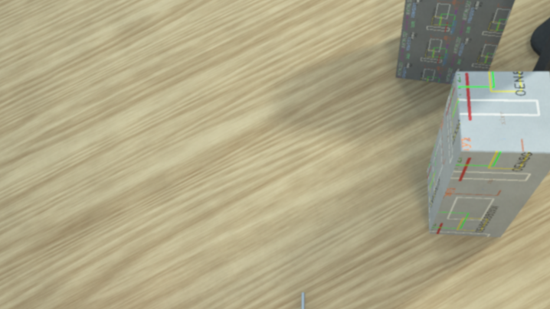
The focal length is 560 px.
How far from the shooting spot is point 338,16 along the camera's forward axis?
727 mm

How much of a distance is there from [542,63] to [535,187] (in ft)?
0.322

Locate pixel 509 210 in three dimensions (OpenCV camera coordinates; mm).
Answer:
(209, 50, 511)

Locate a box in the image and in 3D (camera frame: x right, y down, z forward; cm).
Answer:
(491, 151), at (15.7, -0.3, 41.7)

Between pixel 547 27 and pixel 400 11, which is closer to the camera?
pixel 547 27

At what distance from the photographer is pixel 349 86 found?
2.220 ft

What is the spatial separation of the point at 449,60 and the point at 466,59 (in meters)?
0.018

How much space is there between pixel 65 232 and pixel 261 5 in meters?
0.382

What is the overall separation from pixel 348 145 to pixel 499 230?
0.180 m

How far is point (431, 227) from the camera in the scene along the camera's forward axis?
56.8 centimetres

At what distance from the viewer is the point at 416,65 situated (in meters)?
0.644

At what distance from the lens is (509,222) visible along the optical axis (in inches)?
21.17

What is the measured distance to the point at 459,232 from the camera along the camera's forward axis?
574 mm

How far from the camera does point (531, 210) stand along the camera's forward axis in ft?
1.916

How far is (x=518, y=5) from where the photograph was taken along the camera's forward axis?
701 mm

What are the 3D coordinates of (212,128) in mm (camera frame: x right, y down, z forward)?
(-75, -31, 672)
